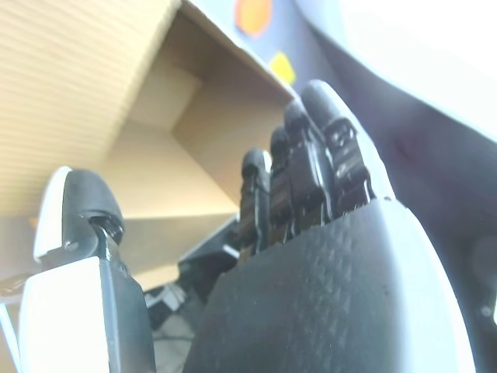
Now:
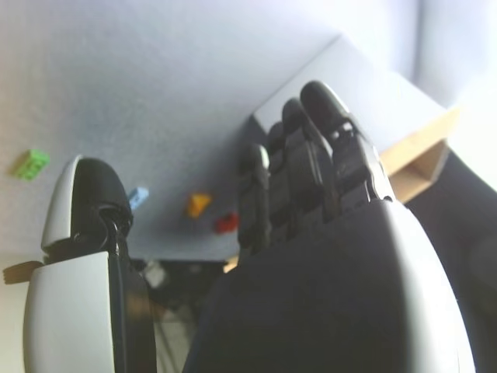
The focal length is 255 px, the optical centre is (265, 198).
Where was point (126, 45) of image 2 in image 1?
out of view
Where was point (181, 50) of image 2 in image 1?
out of view
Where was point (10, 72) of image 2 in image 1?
out of view
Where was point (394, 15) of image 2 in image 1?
out of view
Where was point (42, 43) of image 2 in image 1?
out of view
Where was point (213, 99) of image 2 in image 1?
out of view
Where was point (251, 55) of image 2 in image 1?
out of view
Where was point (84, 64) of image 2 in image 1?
out of view
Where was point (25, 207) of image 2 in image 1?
out of view
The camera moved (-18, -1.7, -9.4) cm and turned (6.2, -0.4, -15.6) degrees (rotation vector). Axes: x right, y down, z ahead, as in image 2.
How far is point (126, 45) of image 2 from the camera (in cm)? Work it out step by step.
In image 1: out of view, so can't triangulate
Estimated depth ≈ 20.6 cm
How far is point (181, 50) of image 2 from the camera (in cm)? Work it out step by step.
In image 1: out of view, so can't triangulate
Estimated depth ≈ 23.0 cm
